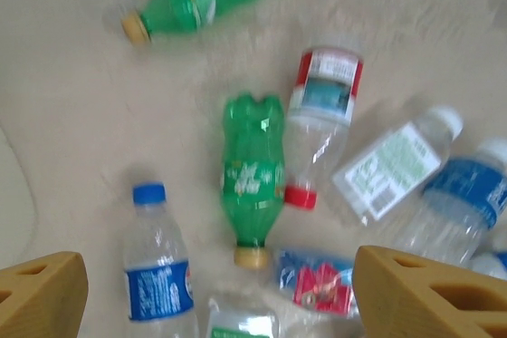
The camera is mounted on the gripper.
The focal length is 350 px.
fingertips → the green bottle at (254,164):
0.223 m.
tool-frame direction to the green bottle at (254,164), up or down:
Down.
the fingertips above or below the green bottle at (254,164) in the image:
Below.
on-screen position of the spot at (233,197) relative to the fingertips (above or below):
Above.
